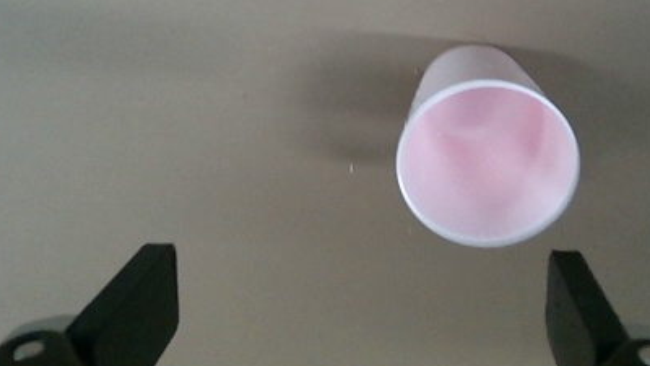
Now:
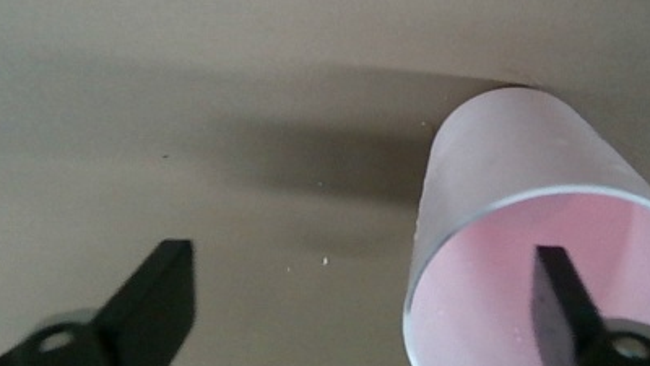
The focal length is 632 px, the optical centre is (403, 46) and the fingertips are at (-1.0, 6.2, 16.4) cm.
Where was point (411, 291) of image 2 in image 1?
[396, 152]
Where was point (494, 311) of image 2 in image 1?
[446, 164]
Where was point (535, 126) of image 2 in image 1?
[479, 62]
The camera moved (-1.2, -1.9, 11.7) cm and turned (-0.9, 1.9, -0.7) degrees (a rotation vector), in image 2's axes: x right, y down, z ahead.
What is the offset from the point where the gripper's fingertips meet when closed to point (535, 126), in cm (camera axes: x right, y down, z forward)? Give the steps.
Match in image 1: (479, 62)
Lens distortion: small
Without the rotation = (479, 62) rotated by (0.9, -1.9, 0.7) degrees = (458, 53)
Disparity in x = 458 − 535 = -77 px
Pixels from centre = 458 − 403 = 55 px
Depth = (focal length × move right − pixels from centre × move ahead) / disparity = (632 × (-1.2) − 55 × 11.7) / (-77) = (-758.4 − 643.5) / (-77) = -1401.9 / (-77) = 18.2 cm
Right of the camera = (x − centre x) × depth / focal length = (535 − 403) × 18.2 / 632 = 3.8 cm
Down from the camera = (y − centre y) × depth / focal length = (126 − 46) × 18.2 / 632 = 2.3 cm
From the fingertips = (right, down, depth) − fingertips = (3.8, 2.3, 18.2) − (-1.0, 6.2, 16.4) = (4.8, -3.9, 1.8) cm
Would closing now pinch that exact spot? no
